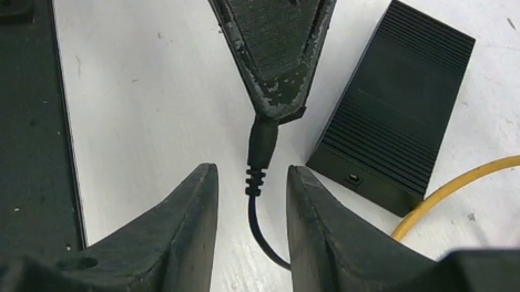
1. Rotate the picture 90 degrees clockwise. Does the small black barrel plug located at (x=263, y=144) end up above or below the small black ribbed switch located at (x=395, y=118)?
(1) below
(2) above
2
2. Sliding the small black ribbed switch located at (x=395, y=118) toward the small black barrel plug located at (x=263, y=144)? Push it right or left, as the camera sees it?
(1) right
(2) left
2
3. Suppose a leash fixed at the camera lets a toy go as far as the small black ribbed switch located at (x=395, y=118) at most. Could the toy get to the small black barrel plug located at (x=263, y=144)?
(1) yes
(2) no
1
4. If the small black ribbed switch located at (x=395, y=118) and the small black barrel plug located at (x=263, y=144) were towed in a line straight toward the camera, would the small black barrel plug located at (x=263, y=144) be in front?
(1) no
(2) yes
2
